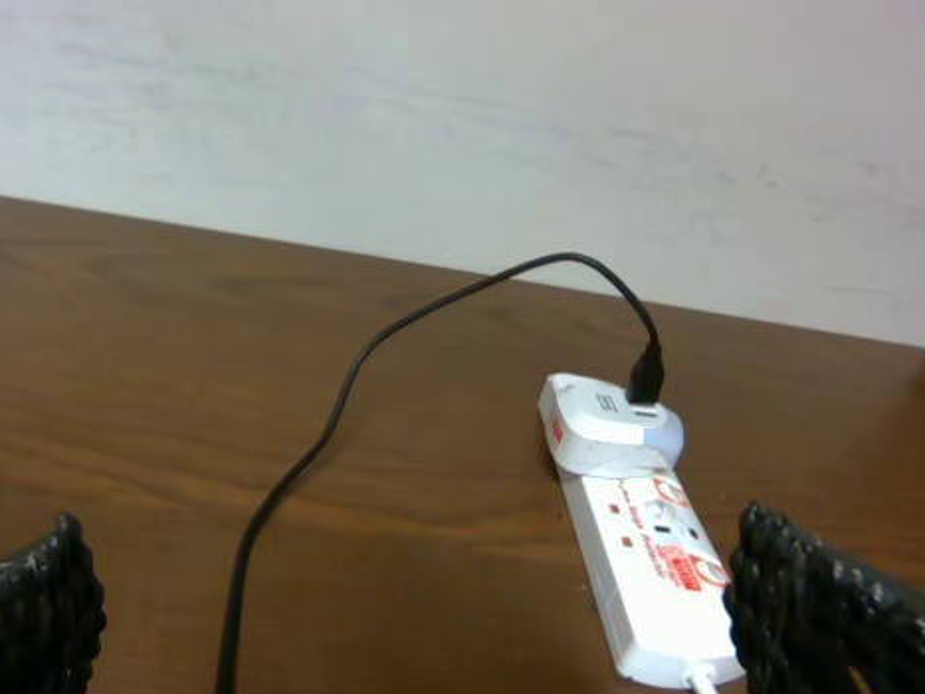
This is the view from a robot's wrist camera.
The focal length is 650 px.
With a gradient filter shading the upper part of the frame, which of the strip or the adapter receives heavier shading?
=> the adapter
Drag the adapter horizontally toward the nearest side edge of the frame. Which of its sides is at the front, right or left?
=> right
If I slice the image with a vertical cut through the gripper, which piece, left or right, would not contain the strip?
=> left
Is the adapter closest to the left or right edge of the photo?
=> right
